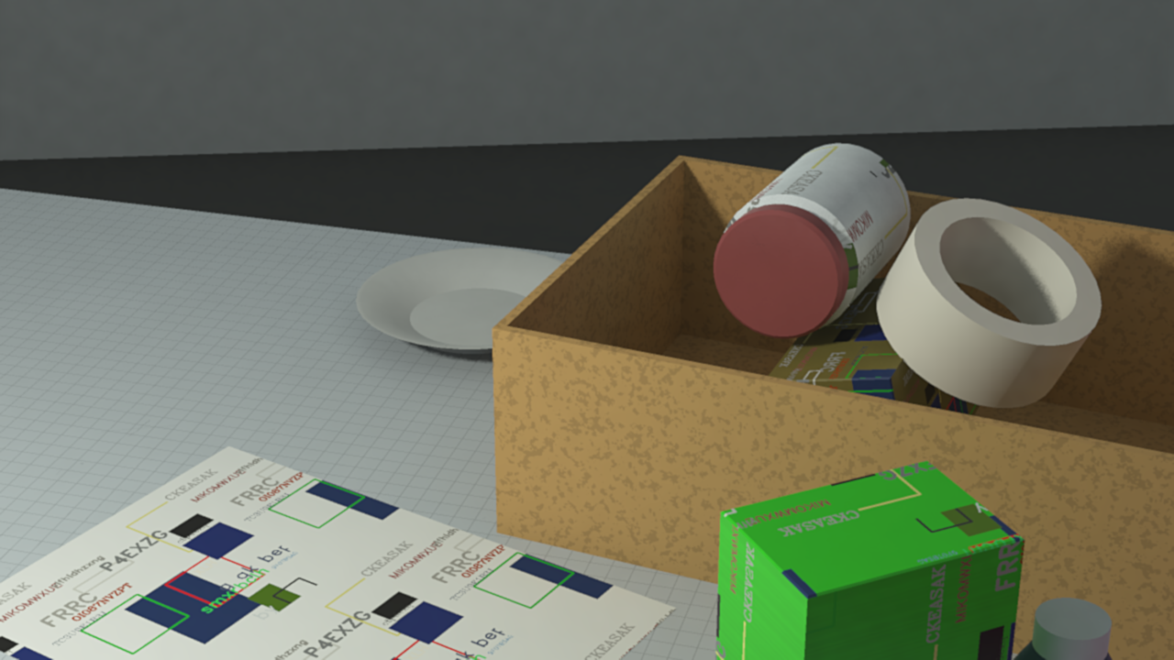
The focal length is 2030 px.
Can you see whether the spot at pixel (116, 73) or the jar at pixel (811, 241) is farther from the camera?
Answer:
the spot at pixel (116, 73)
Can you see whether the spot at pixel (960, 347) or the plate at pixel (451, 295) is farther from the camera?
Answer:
the plate at pixel (451, 295)
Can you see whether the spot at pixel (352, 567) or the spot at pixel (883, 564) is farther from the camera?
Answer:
the spot at pixel (352, 567)
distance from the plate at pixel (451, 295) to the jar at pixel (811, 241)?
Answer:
about 35.0 centimetres
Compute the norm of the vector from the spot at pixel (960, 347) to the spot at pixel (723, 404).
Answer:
about 12.7 centimetres
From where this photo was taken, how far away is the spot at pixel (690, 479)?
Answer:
about 100.8 centimetres
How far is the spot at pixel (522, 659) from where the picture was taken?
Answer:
about 96.9 centimetres
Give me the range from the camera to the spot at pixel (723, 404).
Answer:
about 98.2 centimetres
